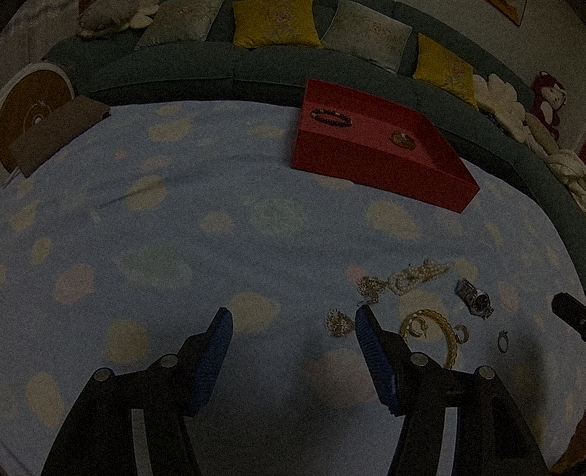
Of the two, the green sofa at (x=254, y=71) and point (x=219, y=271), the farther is the green sofa at (x=254, y=71).
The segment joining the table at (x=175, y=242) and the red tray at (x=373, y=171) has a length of 21.3 cm.
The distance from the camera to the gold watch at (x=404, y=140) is 35.7 cm.
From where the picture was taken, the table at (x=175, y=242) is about 18.5 cm away.
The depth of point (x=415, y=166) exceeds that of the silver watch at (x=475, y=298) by 5.5 cm.
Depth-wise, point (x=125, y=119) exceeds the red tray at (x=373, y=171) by 5.3 cm.
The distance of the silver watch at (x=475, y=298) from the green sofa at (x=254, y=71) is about 90.4 cm.
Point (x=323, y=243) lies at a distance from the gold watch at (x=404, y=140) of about 27.4 cm.
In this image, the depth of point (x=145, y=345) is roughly 13.0 cm.
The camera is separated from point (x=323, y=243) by 21.0 cm.
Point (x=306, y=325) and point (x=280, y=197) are 12.6 cm apart.
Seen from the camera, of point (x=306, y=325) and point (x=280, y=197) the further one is point (x=280, y=197).
